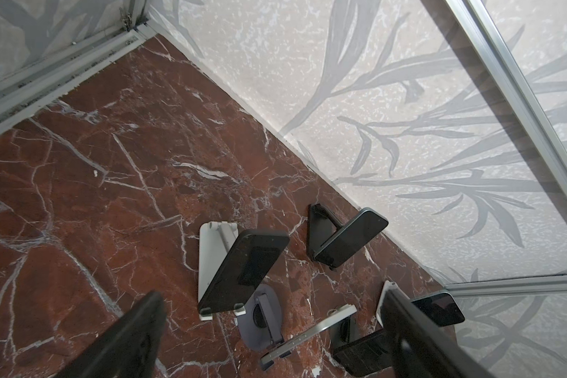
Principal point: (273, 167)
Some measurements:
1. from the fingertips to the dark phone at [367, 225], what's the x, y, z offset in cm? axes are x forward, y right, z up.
34.1, 17.3, -4.5
